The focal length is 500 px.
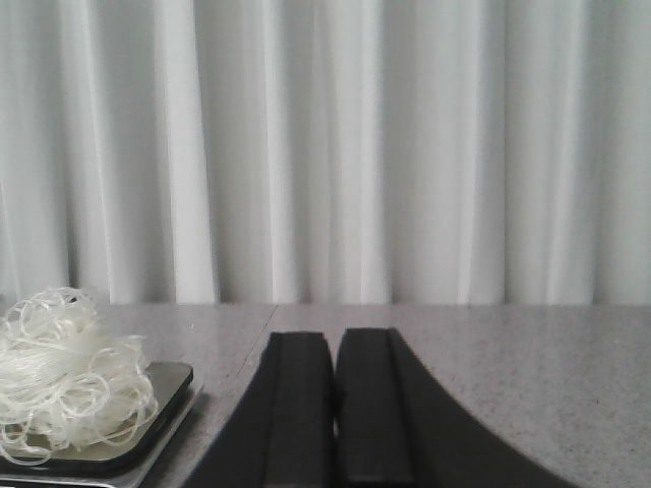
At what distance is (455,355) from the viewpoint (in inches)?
21.95

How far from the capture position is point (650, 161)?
68.0 centimetres

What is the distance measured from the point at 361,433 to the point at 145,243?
29.69 inches

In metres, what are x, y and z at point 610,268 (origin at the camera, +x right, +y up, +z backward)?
(0.409, -0.052, -0.717)

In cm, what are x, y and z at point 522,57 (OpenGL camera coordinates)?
(26.5, 23.2, -67.1)

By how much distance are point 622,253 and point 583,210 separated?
0.290ft

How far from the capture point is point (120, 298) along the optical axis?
0.771 m

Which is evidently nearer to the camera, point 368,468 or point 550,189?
point 368,468

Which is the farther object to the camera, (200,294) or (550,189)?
(200,294)

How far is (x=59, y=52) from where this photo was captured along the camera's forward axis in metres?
0.732

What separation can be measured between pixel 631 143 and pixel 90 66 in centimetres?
74.1

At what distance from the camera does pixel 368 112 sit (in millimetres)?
686

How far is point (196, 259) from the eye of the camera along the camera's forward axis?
753 mm

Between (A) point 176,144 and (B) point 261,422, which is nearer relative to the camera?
(B) point 261,422

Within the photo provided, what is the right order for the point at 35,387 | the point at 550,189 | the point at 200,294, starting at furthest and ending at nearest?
the point at 200,294 > the point at 550,189 > the point at 35,387

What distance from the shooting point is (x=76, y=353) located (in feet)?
1.174

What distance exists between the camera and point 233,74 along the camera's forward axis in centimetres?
72.1

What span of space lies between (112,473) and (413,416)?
327 millimetres

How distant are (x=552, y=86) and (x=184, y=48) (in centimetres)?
49.9

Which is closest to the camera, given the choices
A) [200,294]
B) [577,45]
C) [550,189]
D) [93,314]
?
[93,314]

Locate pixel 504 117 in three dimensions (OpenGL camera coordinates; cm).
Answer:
(24.5, 15.5, -68.0)

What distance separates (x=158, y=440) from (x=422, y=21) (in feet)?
1.949

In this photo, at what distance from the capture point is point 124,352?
0.386 m
